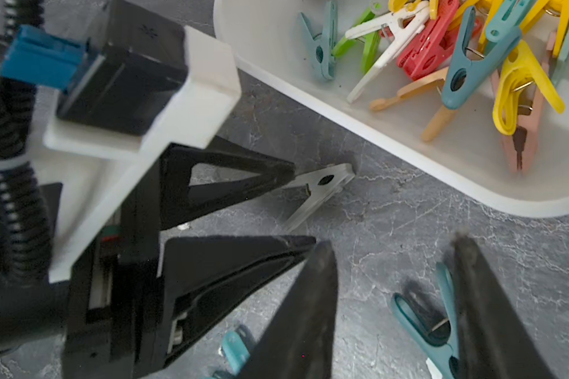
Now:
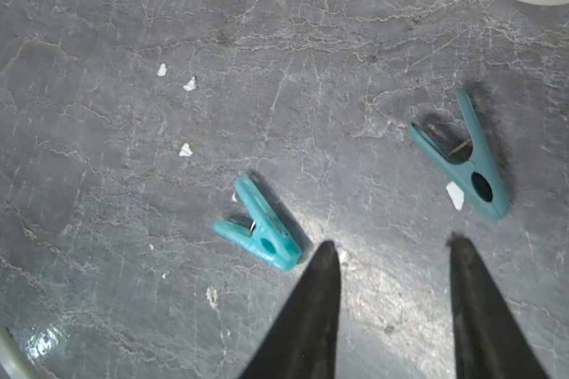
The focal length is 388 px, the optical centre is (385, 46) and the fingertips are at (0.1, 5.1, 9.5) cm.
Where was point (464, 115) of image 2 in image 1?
[442, 291]
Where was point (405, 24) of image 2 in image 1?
[391, 186]
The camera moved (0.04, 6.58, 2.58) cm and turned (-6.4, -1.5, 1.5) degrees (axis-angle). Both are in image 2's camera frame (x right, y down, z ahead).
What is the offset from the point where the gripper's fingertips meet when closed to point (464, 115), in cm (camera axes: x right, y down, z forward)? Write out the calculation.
Same point in image 1: (442, 291)
Lens distortion: small, but non-square pixels can throw off triangulation
Depth by eye ~ 18.7 cm
Right of the camera ~ 3.8 cm
Down from the camera ~ 3.1 cm
From the fingertips = (right, down, depth) - fingertips = (3.8, 3.1, 18.7) - (0.1, 5.1, 9.5) = (3.7, -2.0, 9.2) cm
If I closed now, would that point be between the fingertips? no
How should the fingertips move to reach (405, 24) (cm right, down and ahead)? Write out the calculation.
Same point in image 1: (391, 186)
Lens distortion: small, but non-square pixels can throw off triangulation
Depth by eye ~ 22.4 cm
Right of the camera ~ 1.1 cm
Down from the camera ~ -1.1 cm
From the fingertips = (right, down, depth) - fingertips = (1.1, -1.1, 22.4) - (0.1, 5.1, 9.5) = (1.0, -6.2, 12.9) cm
If I closed now, would that point be between the fingertips? no
